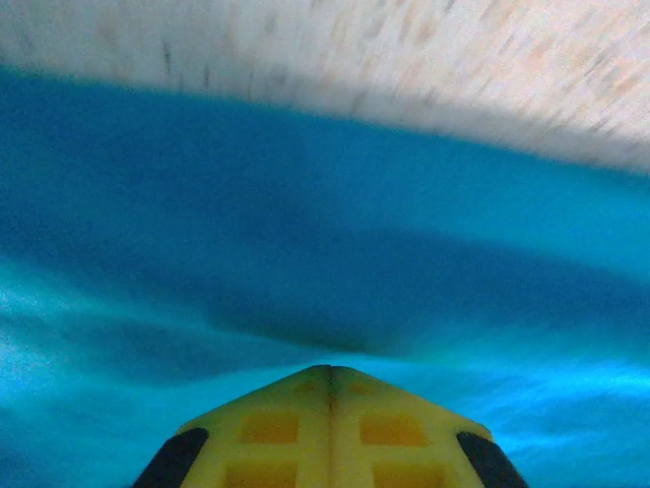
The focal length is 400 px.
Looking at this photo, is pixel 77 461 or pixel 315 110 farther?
pixel 77 461

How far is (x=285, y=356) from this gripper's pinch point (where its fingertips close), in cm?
1.6

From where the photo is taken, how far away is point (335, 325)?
10.1 cm

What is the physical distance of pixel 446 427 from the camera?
6.4 centimetres

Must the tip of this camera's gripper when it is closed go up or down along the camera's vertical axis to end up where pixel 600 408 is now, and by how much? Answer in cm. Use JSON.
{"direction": "down", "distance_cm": 2.4}

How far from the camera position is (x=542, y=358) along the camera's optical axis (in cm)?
11.4

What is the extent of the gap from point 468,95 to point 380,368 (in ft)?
0.24

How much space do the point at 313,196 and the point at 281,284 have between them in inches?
0.88

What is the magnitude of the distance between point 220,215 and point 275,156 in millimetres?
18

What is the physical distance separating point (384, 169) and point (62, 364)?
0.09 metres

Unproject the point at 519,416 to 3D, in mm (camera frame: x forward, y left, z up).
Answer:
(132, -66, -58)

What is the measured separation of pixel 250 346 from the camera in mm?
100

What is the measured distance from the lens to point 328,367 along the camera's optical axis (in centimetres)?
8.7

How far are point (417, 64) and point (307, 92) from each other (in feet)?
0.08

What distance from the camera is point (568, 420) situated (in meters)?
0.14

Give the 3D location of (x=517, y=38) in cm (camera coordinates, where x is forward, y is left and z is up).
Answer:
(8.8, -4.3, 4.6)

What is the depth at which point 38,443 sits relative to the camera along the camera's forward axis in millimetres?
105

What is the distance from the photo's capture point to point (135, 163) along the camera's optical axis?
81 millimetres

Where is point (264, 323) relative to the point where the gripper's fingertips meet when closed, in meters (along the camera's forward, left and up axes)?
(0.005, 0.016, 0.014)

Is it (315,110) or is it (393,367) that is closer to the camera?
(315,110)

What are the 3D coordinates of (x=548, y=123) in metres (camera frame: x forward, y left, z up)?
(0.098, -0.056, 0.030)

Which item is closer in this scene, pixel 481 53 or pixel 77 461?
pixel 481 53

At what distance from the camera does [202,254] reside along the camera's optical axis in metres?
0.09

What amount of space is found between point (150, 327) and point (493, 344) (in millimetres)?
90

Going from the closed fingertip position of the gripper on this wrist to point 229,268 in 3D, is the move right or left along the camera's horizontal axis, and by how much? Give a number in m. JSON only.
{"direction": "left", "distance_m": 0.023}
